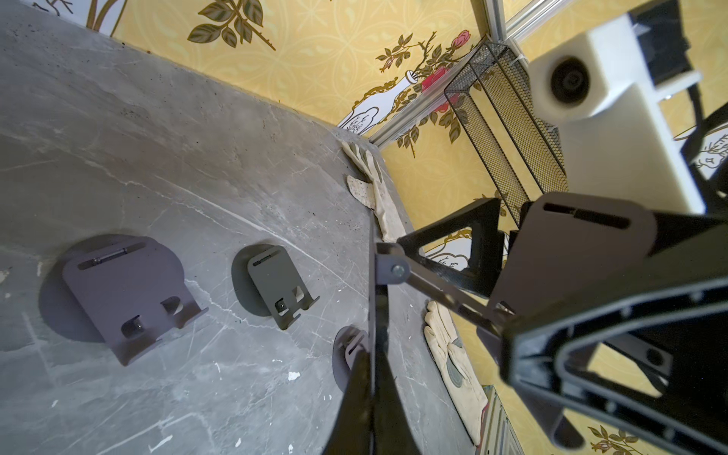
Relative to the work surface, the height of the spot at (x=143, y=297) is 17 millimetres.
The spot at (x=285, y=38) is 95 millimetres above the work surface.
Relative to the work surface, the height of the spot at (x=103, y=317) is 18 millimetres.
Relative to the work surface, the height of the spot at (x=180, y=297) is 17 millimetres.
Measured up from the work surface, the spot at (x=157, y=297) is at 17 millimetres.
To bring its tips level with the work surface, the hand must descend 204 millimetres.
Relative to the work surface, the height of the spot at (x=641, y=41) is 320 millimetres.
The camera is 275 millimetres above the work surface.
